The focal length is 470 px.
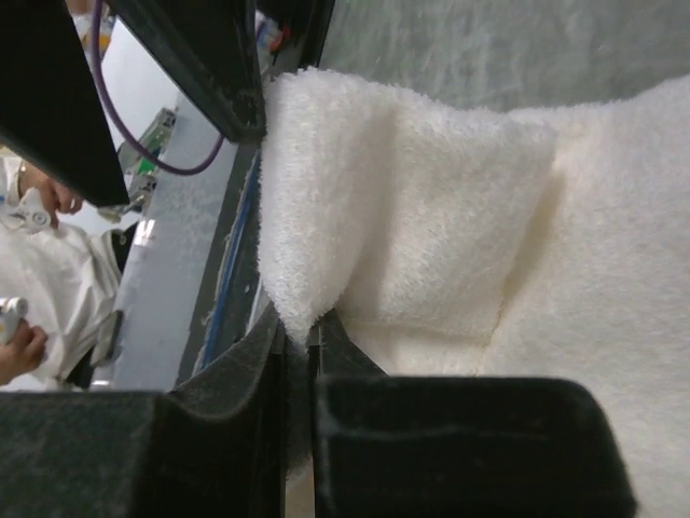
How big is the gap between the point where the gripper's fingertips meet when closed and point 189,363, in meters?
0.27

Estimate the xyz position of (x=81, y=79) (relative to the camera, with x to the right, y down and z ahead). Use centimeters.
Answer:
(-9.4, -6.4, 16.1)

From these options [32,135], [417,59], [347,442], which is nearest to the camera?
[347,442]

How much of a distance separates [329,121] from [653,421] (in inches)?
3.83

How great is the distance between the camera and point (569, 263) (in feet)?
0.39

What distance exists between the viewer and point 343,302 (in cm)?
13.3

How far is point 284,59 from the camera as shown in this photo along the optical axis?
397 millimetres

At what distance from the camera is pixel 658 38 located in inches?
5.79

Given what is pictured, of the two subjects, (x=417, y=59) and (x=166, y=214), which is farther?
(x=166, y=214)

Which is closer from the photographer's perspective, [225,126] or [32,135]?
[225,126]

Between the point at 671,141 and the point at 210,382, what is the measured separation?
0.11m

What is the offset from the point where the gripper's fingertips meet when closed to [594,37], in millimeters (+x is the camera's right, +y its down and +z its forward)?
(100, -96, 17)

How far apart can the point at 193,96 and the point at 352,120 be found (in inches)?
1.55

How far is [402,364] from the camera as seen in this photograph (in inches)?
5.86

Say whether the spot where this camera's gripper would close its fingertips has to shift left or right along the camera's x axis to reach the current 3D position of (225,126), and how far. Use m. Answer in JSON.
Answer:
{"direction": "left", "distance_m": 0.018}

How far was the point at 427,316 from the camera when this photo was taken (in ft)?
0.45

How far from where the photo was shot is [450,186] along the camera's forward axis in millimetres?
122

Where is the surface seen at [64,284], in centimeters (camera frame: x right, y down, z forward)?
(-63.8, 5.7, 102.9)

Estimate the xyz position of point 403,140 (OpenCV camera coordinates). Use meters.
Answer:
(0.015, -0.030, 0.118)

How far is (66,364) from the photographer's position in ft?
3.31

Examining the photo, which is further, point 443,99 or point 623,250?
point 443,99

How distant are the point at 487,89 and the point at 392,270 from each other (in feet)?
0.38

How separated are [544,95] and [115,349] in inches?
25.12

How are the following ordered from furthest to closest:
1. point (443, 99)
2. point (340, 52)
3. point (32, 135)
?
1. point (340, 52)
2. point (443, 99)
3. point (32, 135)

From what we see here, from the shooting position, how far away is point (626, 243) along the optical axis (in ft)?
0.36

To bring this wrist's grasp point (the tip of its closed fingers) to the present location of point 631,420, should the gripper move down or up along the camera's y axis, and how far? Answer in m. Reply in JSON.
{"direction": "down", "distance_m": 0.017}

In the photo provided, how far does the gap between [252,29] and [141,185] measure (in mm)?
735
